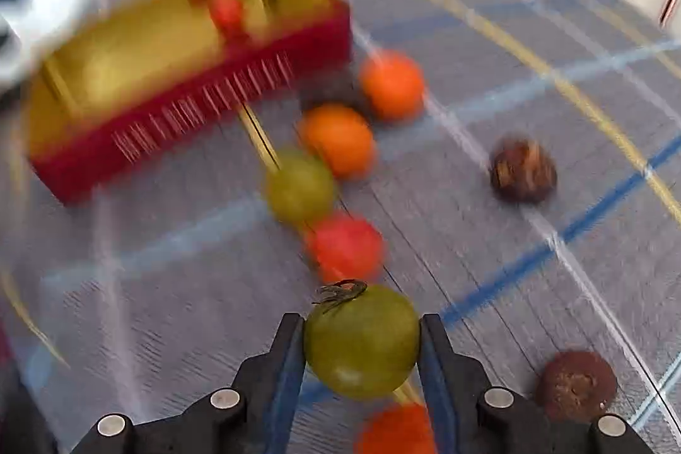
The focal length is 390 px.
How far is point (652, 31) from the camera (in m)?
0.355
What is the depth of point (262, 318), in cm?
17.1
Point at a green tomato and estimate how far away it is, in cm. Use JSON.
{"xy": [364, 343], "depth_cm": 10.7}
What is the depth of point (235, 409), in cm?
7.3
